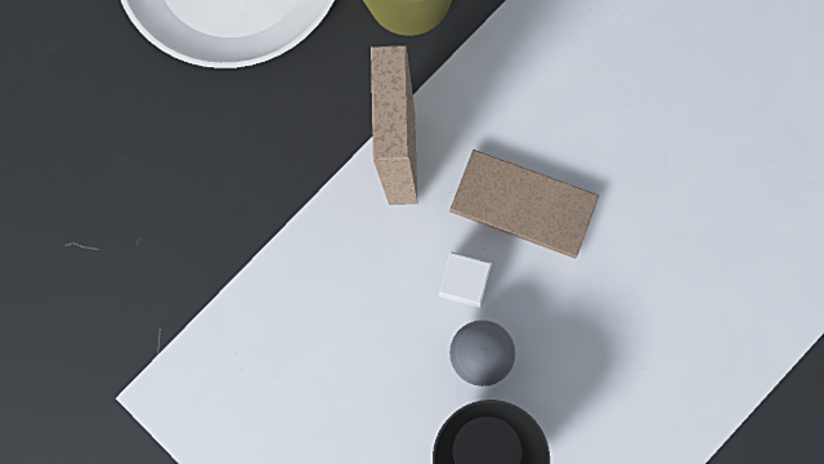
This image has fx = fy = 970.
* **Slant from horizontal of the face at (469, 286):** 0 degrees
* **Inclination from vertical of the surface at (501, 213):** 90 degrees
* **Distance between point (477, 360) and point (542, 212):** 106 millimetres
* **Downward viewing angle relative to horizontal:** 81 degrees
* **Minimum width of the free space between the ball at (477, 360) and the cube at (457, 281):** 9 millimetres
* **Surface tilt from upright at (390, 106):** 90 degrees
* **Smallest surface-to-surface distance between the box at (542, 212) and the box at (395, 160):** 21 millimetres
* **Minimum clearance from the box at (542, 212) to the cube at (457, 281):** 24 millimetres
